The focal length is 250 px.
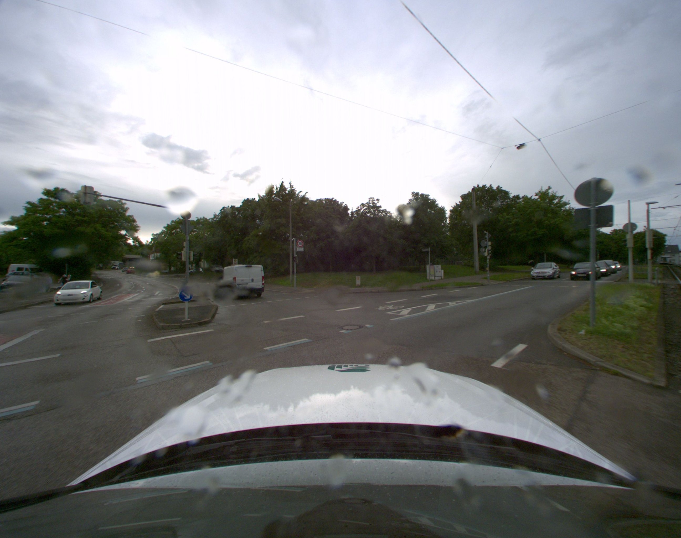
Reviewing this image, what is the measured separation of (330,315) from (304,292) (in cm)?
1109

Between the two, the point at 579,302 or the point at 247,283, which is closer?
the point at 579,302

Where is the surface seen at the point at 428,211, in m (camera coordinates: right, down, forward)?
(9.38, -6.16, 28.59)

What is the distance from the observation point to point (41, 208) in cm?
3475

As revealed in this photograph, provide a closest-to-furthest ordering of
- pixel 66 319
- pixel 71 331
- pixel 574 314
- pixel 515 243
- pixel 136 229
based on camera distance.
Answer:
pixel 574 314 < pixel 71 331 < pixel 66 319 < pixel 515 243 < pixel 136 229

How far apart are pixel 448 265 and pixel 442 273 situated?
9.72m

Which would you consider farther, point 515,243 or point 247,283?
point 515,243

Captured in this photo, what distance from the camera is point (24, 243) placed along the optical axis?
32192 millimetres

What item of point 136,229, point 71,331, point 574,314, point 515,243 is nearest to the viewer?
point 574,314

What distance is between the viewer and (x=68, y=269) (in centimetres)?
3617

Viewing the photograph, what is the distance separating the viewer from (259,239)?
119 ft

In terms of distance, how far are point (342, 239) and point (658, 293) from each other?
23.5 m

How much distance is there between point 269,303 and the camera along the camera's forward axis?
13.7 m

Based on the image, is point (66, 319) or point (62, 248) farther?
point (62, 248)

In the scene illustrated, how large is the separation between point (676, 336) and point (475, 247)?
1099 inches

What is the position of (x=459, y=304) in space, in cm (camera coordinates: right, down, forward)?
(457, 147, 1020)

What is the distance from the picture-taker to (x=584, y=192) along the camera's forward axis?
18.3 ft

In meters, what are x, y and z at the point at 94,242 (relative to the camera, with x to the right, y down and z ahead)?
(-35.63, -3.47, 36.28)

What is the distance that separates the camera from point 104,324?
9.03 m

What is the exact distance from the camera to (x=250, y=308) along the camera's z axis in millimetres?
11839

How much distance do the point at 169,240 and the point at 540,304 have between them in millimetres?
65003

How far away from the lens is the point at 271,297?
17.0 metres

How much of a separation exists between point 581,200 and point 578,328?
9.11ft
